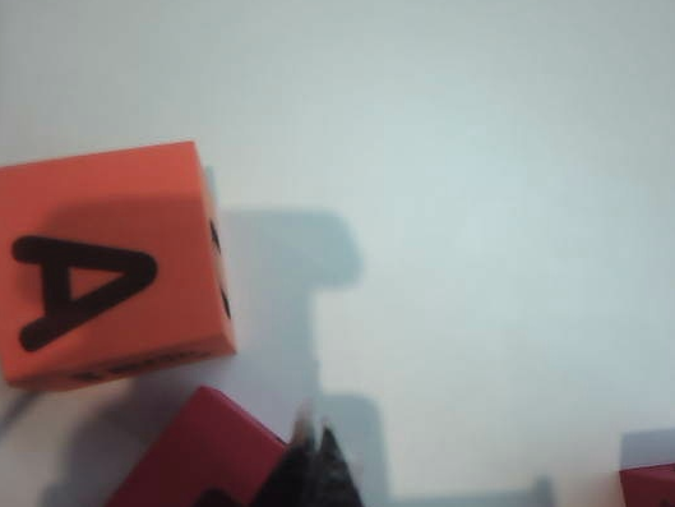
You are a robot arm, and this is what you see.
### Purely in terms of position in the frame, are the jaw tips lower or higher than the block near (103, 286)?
lower

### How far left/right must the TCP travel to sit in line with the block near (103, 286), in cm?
5.2 to the left

